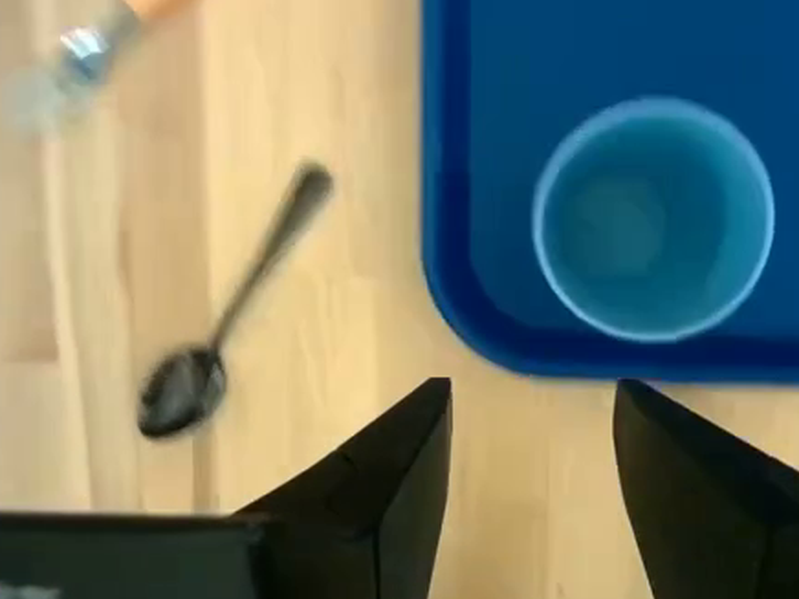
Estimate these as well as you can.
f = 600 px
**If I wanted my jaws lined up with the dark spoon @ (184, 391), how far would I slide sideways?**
6.8 in left

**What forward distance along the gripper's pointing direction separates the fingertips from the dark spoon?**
about 7.7 in

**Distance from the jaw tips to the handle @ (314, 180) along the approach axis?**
about 8.7 in

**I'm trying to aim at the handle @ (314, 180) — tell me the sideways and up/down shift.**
3.8 in left and 0.4 in up

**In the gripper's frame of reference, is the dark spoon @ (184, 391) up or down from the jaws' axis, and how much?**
4.0 in down

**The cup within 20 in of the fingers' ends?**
yes

